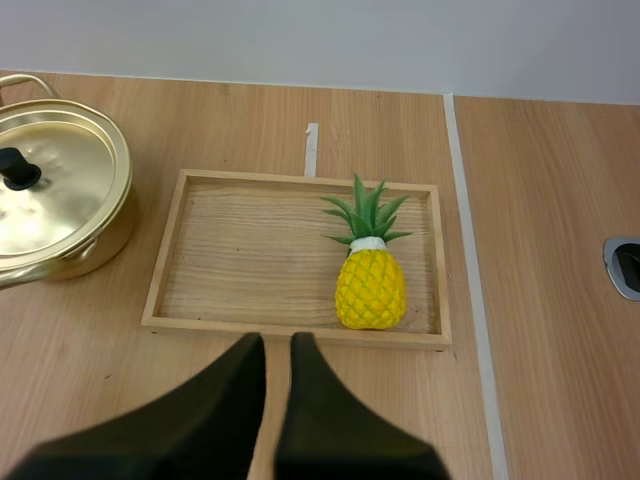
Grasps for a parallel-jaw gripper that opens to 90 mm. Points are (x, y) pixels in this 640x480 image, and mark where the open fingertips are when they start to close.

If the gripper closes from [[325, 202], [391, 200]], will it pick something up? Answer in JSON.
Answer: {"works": false, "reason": "off_balance"}

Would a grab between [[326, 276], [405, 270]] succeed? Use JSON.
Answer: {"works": true}

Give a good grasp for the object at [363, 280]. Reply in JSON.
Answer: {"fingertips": [[330, 259], [400, 255]]}

